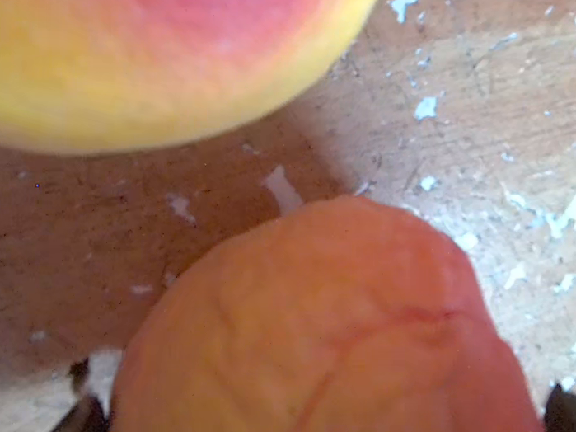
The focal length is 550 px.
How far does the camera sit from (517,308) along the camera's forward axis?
0.15 metres

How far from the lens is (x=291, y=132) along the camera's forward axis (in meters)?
0.12

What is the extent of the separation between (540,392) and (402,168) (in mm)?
76

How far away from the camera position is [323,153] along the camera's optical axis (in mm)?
121

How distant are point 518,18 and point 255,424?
0.10 m

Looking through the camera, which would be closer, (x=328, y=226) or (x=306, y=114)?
(x=328, y=226)

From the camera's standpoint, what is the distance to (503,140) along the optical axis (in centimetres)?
13.2

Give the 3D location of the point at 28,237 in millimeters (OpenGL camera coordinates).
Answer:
(-49, -3, -111)

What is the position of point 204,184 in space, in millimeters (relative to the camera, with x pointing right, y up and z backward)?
(-17, 7, -116)

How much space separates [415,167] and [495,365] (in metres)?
0.06

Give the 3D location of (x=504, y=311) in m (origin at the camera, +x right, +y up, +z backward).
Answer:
(0.056, -0.022, -0.148)

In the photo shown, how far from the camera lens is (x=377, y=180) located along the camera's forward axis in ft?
0.41

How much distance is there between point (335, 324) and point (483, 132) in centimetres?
7.6

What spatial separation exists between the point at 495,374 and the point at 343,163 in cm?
5.6

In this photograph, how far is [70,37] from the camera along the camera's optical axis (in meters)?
0.04

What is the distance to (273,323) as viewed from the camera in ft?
0.25

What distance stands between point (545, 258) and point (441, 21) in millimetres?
66

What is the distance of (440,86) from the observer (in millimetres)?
123

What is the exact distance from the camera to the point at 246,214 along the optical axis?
121 millimetres
